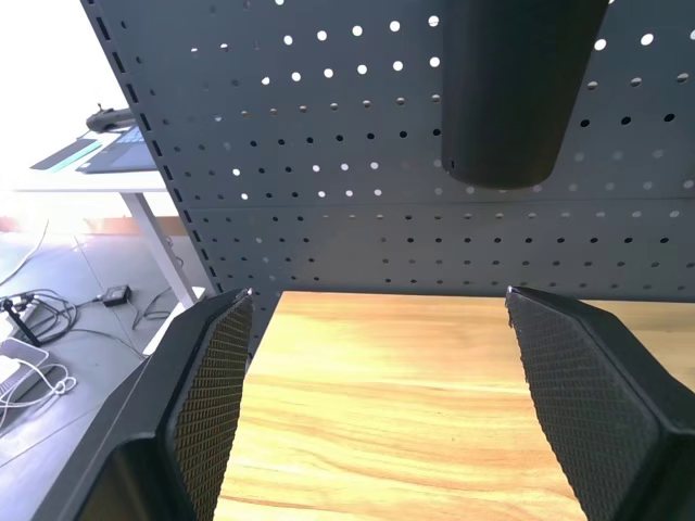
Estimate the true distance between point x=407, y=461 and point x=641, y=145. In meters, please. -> Straight line: 0.26 m.
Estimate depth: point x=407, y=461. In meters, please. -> It's roughly 0.28 m from the lens.
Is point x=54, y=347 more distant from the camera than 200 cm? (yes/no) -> No
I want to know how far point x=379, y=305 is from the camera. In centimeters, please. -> It's about 40 cm away.
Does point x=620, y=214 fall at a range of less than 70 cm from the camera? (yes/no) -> Yes
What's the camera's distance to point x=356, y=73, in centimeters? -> I'd estimate 28 cm.
